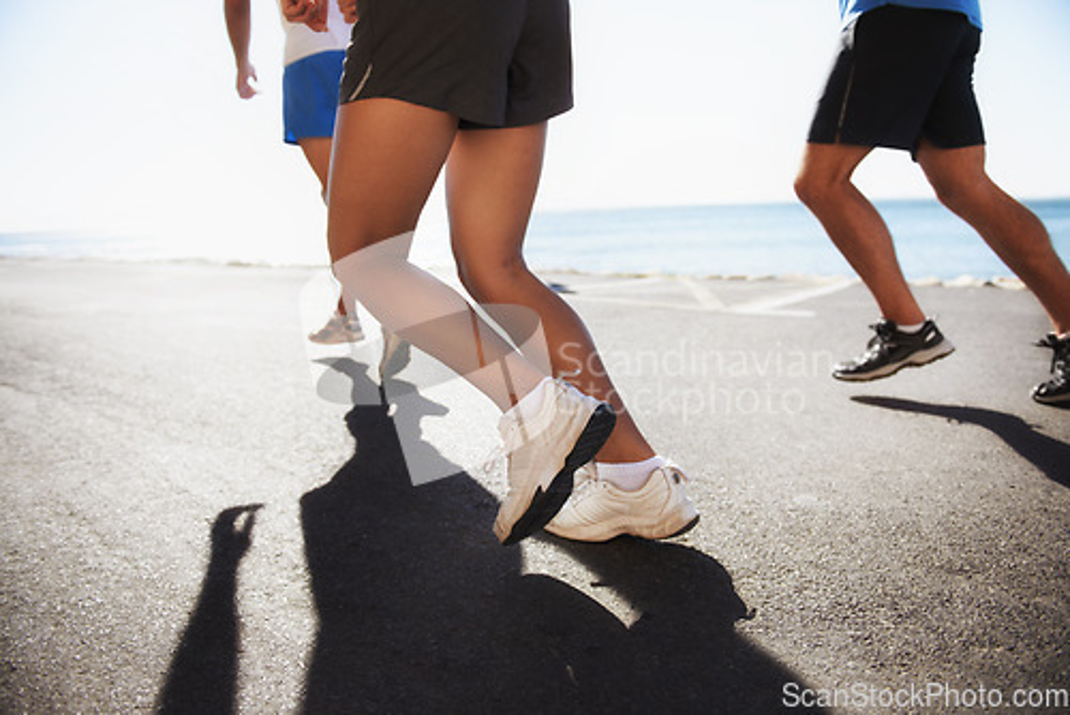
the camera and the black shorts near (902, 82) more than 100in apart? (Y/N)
N.
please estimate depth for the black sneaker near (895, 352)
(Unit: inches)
Roughly 75.9in.
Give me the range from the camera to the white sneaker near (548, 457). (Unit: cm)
Roughly 106.7cm.
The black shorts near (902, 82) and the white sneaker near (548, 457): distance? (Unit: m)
Roughly 1.273m.
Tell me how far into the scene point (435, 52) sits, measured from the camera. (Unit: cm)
Roughly 103.5cm.
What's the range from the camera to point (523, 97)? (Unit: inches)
Roughly 45.5in.
